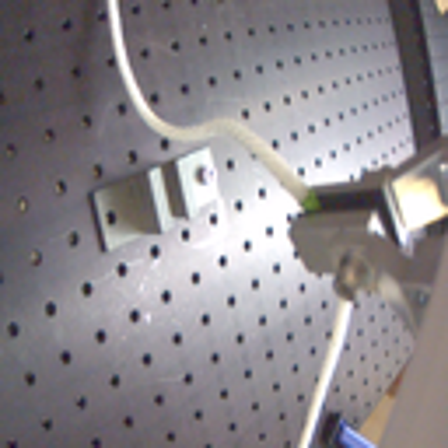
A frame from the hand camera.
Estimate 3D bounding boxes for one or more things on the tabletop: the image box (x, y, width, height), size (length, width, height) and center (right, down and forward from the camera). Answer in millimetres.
silver metal bracket: [91, 147, 126, 105]; [88, 30, 29]; [-36, -13, 230] mm

